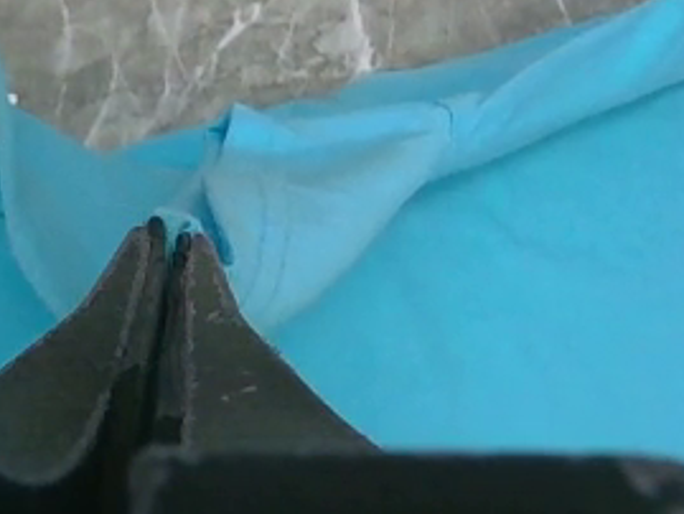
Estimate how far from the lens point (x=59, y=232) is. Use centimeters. About 31.1 cm
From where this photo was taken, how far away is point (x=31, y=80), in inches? About 13.0 in
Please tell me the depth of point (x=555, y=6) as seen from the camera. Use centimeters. About 45.5 cm
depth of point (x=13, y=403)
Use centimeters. About 8.3 cm
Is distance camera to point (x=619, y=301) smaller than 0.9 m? Yes
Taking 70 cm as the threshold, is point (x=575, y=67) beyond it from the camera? No
